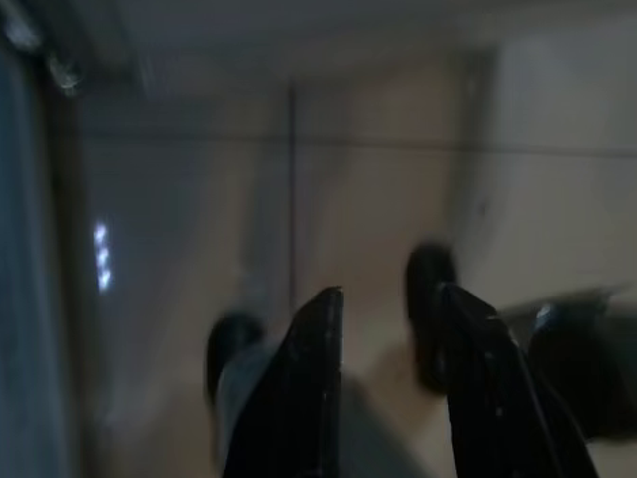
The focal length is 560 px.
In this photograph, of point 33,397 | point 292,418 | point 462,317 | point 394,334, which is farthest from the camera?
point 394,334

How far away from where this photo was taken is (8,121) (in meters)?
0.517

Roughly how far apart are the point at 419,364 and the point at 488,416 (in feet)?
2.130

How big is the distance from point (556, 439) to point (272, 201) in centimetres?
59.8

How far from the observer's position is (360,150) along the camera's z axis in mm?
679

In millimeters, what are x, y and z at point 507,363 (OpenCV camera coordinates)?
(28, 19, 81)

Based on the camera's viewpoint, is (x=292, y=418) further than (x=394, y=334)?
No

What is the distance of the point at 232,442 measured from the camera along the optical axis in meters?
0.076

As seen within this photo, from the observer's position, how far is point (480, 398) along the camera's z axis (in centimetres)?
8.0

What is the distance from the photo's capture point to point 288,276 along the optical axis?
66.5 cm

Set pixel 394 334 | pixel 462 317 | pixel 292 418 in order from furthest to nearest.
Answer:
1. pixel 394 334
2. pixel 462 317
3. pixel 292 418

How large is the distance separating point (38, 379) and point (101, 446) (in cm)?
12.8

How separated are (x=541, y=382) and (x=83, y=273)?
60.5cm

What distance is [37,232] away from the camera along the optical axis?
1.738 feet

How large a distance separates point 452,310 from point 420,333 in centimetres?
62.0

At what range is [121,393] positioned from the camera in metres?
0.627

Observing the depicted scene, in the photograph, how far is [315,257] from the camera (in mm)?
671

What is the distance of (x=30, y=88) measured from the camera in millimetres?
536

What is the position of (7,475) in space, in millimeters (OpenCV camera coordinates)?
(-291, 223, 534)

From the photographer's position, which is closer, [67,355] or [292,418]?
[292,418]

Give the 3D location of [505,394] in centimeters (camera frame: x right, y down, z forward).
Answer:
(2.6, 2.2, 7.6)

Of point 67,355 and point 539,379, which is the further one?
point 67,355

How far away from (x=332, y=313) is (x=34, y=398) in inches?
21.14
